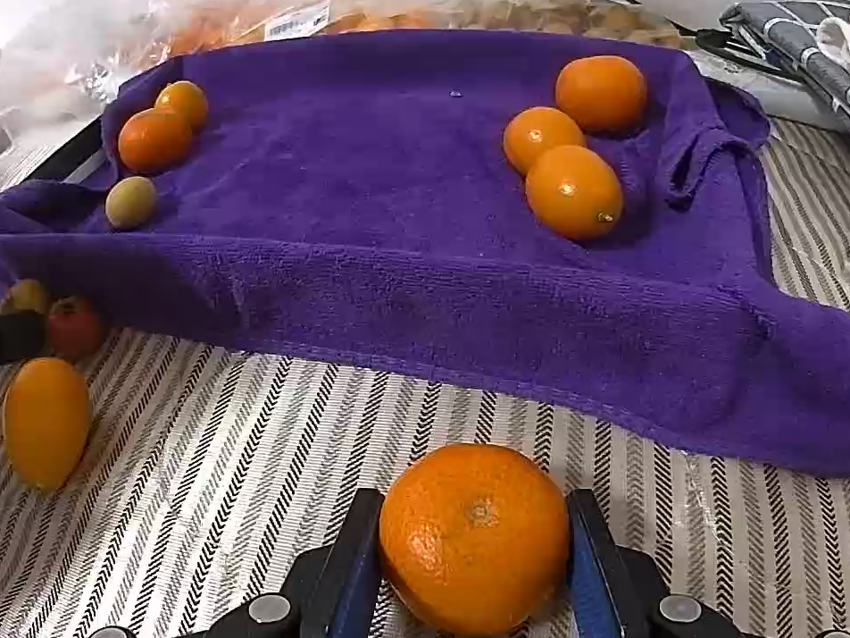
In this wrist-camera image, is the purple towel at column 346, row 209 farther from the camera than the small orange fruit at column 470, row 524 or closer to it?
Farther
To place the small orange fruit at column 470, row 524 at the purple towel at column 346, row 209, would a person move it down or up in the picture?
Up
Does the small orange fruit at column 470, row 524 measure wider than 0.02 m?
Yep
